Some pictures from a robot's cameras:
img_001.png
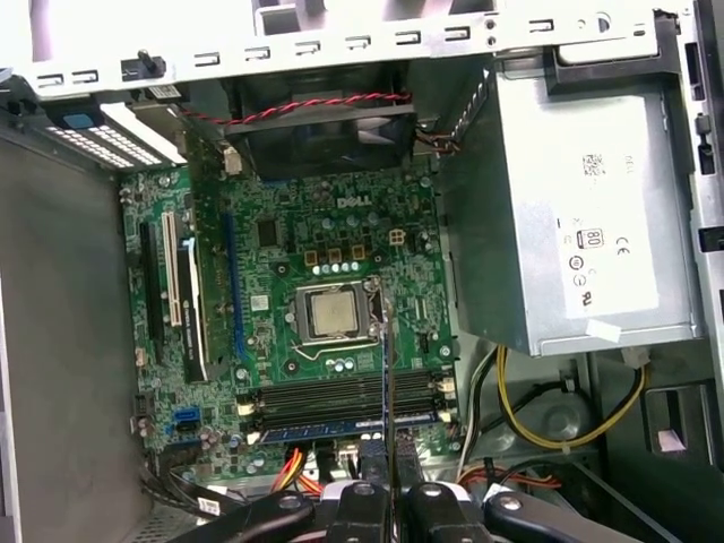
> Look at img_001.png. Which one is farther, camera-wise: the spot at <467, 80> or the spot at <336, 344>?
the spot at <336, 344>
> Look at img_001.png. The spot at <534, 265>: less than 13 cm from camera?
no
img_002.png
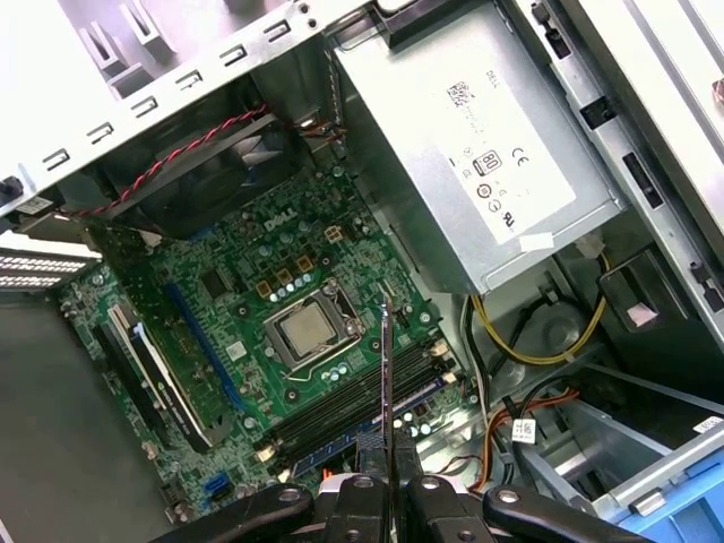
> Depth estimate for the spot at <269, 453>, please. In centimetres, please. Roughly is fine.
roughly 33 cm
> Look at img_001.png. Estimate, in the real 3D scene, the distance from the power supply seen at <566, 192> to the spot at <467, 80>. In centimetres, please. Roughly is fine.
roughly 8 cm
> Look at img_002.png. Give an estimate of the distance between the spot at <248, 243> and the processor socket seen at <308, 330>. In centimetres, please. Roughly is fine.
roughly 8 cm
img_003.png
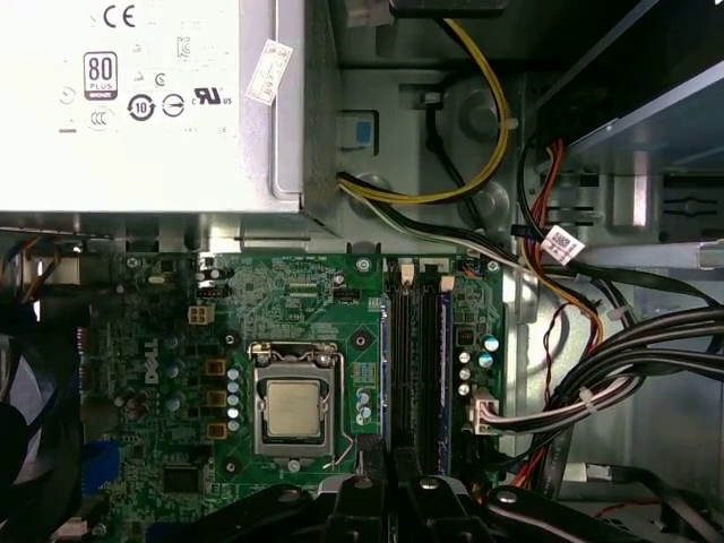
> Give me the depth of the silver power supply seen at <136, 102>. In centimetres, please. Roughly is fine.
roughly 11 cm
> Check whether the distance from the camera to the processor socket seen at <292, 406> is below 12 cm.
no
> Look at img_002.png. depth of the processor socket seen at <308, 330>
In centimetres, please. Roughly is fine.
roughly 34 cm
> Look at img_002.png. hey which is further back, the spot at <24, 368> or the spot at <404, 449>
the spot at <24, 368>
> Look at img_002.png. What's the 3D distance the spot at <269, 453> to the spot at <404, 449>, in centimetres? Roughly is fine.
roughly 21 cm
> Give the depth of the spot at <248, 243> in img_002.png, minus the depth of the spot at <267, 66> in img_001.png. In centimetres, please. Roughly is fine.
15 cm
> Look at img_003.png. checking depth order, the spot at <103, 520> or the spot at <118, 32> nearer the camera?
the spot at <118, 32>
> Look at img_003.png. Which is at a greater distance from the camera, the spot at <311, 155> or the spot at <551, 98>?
the spot at <551, 98>
